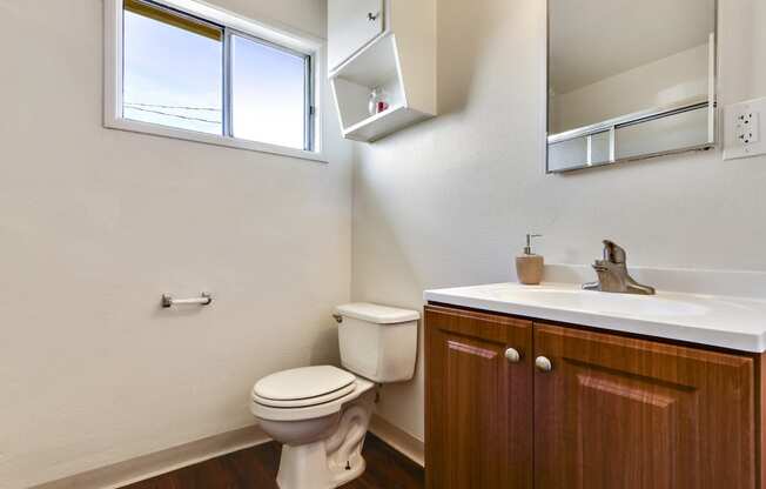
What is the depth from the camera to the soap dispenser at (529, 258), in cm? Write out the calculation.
Edges: (529, 233), (529, 285)
Physical size parallel to the image plane ~ 17.5 cm
Size in pixels = 285 - 233 = 52 px
Focal length ~ 370 px
Depth = focal length * physical size / size in pixels = 370 * 17.5 / 52 = 124.5 cm
